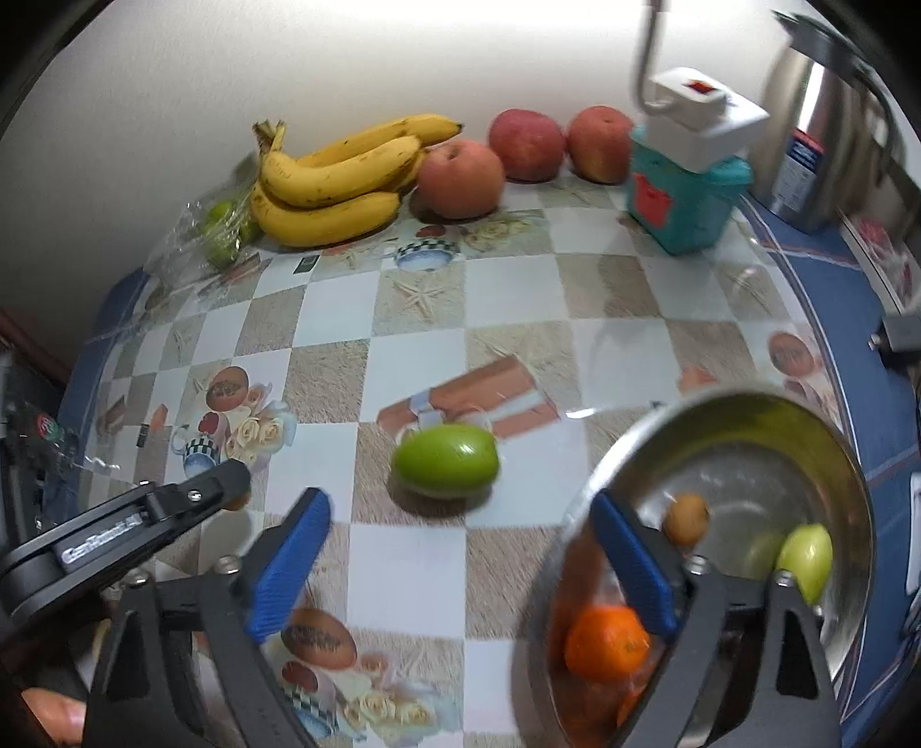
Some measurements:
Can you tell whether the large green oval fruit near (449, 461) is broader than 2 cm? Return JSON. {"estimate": true}
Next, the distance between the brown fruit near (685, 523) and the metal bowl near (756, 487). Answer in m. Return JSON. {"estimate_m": 0.068}
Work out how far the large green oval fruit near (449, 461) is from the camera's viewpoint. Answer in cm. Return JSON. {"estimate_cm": 15.9}
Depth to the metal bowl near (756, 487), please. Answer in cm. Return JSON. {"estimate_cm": 14.9}
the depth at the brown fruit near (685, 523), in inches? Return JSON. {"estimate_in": 5.4}
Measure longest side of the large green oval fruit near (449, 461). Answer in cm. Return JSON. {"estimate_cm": 5.1}
